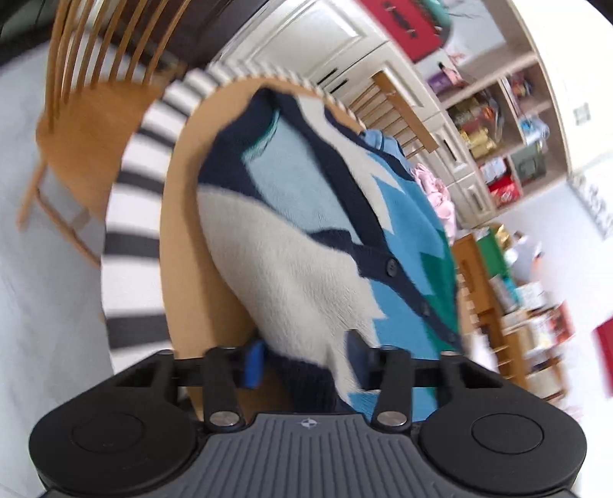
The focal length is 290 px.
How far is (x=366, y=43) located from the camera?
0.954 m

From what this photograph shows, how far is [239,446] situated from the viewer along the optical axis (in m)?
0.052

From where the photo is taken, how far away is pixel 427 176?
0.637m

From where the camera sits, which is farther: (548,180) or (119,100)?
(548,180)

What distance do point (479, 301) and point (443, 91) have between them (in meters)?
1.036

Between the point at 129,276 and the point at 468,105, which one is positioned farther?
the point at 468,105

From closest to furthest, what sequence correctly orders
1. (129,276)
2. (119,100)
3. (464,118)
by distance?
1. (129,276)
2. (119,100)
3. (464,118)

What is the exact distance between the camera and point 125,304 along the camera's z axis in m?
0.121

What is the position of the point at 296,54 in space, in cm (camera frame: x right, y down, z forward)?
(-6.4, -97.0, 102.5)

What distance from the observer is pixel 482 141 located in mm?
1333

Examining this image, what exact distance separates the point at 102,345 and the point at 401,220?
2.806 feet

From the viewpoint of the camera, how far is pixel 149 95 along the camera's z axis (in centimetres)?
58.4

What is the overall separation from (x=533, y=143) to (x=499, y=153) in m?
0.297

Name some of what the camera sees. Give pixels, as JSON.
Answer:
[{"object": "patchwork cardigan", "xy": [307, 268]}, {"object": "round wooden table", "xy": [180, 215]}]

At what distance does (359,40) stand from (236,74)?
1.046 meters

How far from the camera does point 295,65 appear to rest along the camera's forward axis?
1.068 m

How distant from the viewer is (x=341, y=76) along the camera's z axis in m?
1.091

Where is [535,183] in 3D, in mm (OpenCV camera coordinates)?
(1544, -596, 1454)
